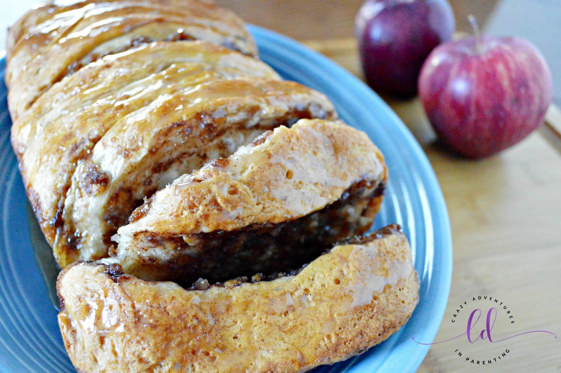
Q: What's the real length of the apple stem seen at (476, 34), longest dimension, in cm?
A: 2.2 centimetres
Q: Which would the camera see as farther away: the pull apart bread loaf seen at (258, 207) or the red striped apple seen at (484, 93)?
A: the red striped apple
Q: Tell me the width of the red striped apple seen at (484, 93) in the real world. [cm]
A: 7.2 centimetres
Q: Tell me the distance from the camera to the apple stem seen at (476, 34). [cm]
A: 34.7 centimetres
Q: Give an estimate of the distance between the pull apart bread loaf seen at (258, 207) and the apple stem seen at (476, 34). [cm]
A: 19.3 centimetres
